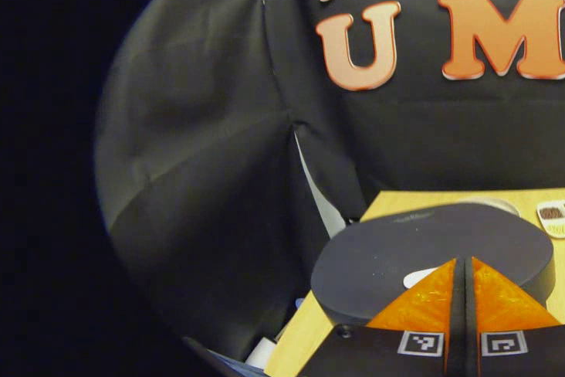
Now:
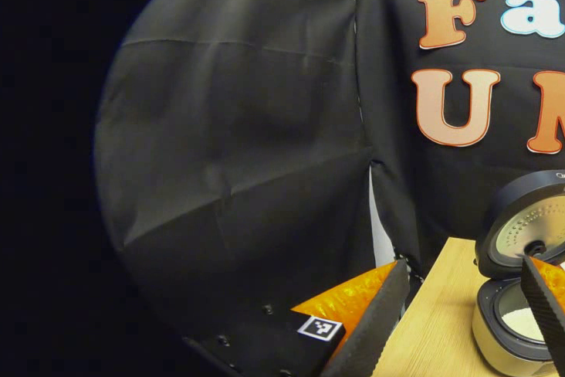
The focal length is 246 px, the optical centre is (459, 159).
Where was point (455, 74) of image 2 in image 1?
[355, 16]
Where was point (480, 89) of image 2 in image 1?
[381, 23]
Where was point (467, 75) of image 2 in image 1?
[366, 13]
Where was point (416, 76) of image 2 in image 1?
[320, 28]
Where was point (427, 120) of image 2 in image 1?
[336, 68]
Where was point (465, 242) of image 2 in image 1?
[397, 196]
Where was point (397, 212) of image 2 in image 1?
[331, 173]
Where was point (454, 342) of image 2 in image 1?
hidden
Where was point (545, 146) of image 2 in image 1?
[464, 69]
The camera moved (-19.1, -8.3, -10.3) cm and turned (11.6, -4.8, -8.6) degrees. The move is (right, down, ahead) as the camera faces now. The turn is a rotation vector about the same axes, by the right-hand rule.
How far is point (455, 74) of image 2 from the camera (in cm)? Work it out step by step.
Match in image 1: (355, 16)
Lens distortion: too large to triangulate
Estimated depth ≈ 84.0 cm
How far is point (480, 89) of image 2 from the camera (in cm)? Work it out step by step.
Match in image 1: (381, 23)
Lens distortion: too large to triangulate
Estimated depth ≈ 82.7 cm
